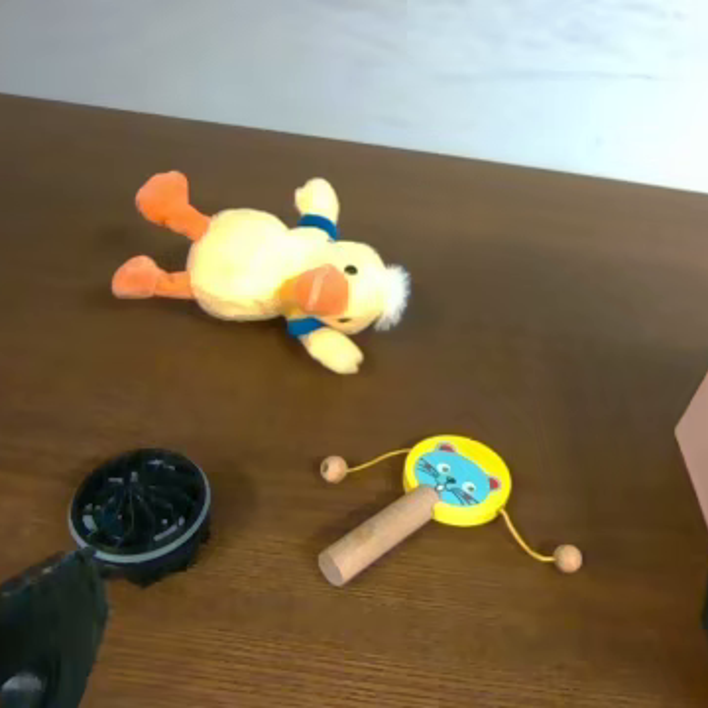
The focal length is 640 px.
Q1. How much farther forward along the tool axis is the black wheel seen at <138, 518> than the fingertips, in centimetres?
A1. About 12 cm.

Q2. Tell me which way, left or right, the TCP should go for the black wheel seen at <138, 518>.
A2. Left.

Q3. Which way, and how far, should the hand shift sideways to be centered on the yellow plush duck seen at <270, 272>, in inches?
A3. 3 in to the left.

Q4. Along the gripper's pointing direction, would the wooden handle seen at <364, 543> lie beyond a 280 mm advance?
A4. No.

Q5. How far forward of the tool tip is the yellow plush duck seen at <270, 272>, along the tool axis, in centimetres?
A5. About 25 cm.

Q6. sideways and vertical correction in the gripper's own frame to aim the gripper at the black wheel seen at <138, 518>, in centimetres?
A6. 10 cm to the left; 9 cm down.

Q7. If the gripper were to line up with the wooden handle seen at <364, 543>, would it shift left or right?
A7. Left.

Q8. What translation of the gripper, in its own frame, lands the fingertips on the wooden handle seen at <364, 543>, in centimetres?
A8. 2 cm to the left; 10 cm down; 12 cm forward.

